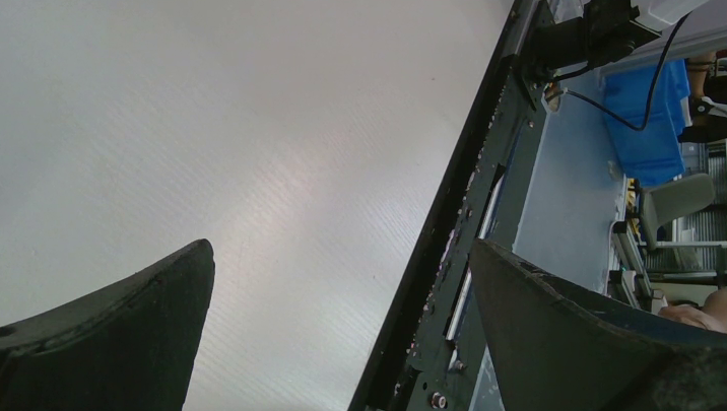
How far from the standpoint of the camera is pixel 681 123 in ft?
3.076

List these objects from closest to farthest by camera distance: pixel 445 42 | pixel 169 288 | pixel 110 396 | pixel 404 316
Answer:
pixel 110 396
pixel 169 288
pixel 404 316
pixel 445 42

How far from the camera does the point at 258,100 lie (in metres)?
0.280

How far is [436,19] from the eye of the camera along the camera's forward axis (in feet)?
1.495

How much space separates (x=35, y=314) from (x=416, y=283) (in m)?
0.288

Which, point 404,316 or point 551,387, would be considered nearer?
point 551,387

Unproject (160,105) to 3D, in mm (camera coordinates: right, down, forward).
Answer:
(-110, -54, 231)

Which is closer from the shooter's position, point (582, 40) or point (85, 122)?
point (85, 122)

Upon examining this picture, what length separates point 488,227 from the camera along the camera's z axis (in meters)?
0.499

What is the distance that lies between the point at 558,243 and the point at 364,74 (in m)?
0.449

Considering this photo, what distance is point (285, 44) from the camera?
301 millimetres

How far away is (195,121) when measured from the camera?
246mm

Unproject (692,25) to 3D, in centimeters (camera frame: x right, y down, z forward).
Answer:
(59.6, -32.6, 80.2)

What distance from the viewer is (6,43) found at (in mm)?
182

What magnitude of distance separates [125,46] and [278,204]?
12.5 cm

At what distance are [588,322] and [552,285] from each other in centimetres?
2.1

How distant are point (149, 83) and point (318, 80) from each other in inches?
4.97

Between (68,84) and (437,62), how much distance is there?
34.4cm

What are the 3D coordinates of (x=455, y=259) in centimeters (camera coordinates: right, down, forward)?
(9.1, 5.4, 44.1)

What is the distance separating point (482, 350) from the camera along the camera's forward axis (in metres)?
0.463

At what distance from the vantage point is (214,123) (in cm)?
25.5

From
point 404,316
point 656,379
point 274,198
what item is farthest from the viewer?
point 404,316
